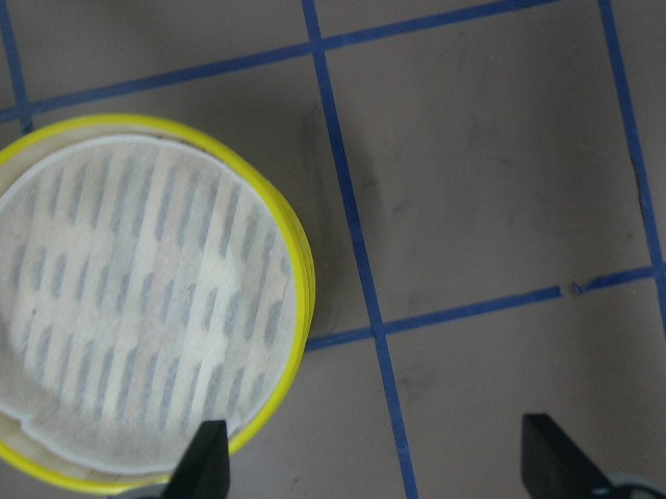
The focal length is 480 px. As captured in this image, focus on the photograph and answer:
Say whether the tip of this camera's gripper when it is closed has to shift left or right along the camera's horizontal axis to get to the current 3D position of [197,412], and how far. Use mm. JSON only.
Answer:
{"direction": "left", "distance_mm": 102}

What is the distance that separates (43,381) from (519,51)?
0.425 meters

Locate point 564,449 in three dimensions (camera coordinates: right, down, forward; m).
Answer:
(0.057, 0.052, 0.122)

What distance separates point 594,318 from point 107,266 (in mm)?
375

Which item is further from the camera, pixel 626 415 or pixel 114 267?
pixel 626 415

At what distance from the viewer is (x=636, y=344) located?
0.400 m

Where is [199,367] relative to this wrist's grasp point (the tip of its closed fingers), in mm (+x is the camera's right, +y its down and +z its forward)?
(-101, 18, 150)

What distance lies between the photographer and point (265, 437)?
39.8 centimetres

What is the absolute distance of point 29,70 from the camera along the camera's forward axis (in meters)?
0.386

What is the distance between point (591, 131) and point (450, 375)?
0.232m

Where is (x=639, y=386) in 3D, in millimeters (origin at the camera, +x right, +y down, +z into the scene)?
(251, 117, 401)

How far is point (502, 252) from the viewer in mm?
396

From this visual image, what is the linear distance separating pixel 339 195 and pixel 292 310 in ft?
0.406

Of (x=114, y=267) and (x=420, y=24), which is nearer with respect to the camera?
(x=114, y=267)

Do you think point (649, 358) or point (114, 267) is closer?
point (114, 267)

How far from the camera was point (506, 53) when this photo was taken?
39.1 cm

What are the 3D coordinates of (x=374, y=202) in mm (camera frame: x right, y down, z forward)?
(28, -36, 393)

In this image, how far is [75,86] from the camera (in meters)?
0.387

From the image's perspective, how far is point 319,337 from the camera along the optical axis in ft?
1.299

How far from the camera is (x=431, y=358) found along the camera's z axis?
39.8 cm

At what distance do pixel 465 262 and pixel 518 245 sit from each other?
0.046m

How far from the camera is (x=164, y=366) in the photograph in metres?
0.310

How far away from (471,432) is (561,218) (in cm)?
19.3

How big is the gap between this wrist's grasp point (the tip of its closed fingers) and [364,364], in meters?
0.241

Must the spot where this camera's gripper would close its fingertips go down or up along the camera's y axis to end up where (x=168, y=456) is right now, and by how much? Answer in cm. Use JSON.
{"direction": "down", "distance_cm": 7.1}
